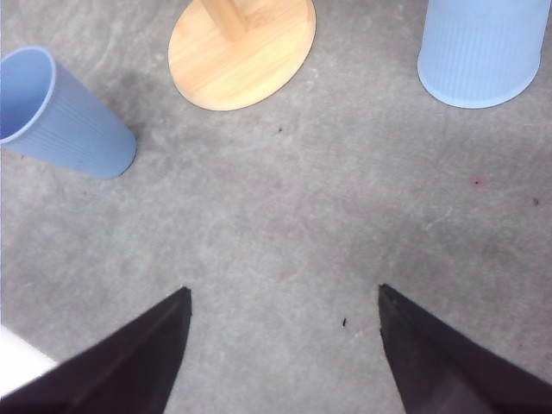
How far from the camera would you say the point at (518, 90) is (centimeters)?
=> 27.7 cm
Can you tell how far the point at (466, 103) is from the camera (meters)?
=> 0.285 m
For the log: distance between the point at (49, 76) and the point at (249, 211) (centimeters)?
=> 19.3 cm
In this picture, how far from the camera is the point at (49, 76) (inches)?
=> 12.3 in
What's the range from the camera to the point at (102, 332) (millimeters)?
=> 332 mm
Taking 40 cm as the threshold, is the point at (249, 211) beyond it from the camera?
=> nope
